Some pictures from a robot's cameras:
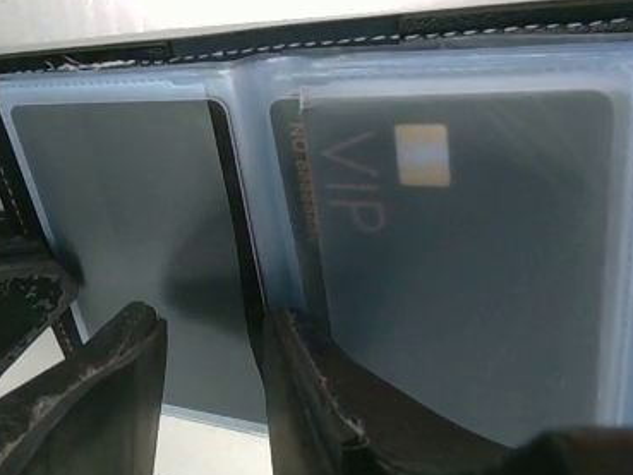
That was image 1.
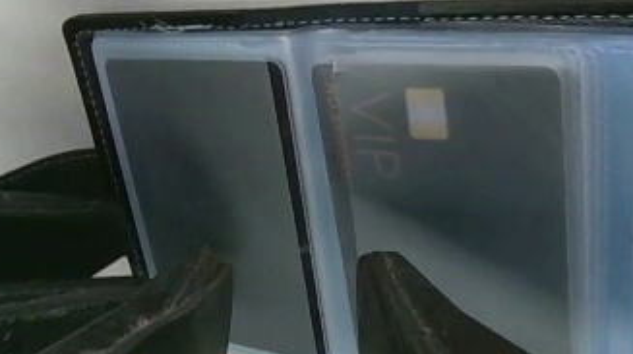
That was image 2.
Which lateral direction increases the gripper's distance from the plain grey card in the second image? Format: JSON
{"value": "right"}
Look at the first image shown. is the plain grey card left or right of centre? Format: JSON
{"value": "left"}
